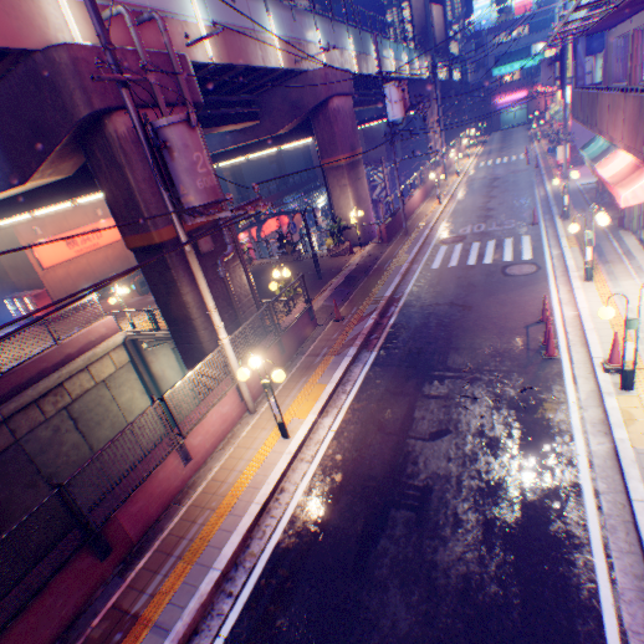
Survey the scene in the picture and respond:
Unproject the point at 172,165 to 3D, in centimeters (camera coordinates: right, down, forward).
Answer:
(-288, -301, 769)

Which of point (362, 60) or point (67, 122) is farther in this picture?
point (362, 60)

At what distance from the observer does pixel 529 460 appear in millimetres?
7596

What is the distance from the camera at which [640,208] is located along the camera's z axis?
1431 cm

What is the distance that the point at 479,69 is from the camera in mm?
69326

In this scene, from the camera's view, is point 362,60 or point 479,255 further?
point 362,60

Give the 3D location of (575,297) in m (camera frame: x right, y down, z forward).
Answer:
(7.80, -0.75, 12.23)

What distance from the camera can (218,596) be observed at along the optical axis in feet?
22.0

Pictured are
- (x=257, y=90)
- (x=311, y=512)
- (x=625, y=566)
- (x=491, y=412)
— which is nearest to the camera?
(x=625, y=566)

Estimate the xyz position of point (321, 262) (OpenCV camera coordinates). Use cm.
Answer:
(-2, -327, 2195)

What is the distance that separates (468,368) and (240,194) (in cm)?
5878

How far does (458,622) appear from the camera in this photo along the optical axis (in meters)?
5.52

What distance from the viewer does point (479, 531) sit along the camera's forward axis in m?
6.60

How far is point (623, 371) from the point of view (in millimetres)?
8124

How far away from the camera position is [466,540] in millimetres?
6518

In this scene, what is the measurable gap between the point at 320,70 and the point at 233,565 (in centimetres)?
2083

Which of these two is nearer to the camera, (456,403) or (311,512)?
(311,512)

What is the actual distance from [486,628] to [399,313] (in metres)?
10.4

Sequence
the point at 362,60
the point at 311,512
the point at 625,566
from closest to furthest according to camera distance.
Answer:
the point at 625,566
the point at 311,512
the point at 362,60

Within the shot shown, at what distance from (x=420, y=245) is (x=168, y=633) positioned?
19.0 m

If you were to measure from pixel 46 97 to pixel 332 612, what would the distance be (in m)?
11.8

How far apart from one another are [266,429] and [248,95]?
18.4 meters

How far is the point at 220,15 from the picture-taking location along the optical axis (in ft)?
45.7
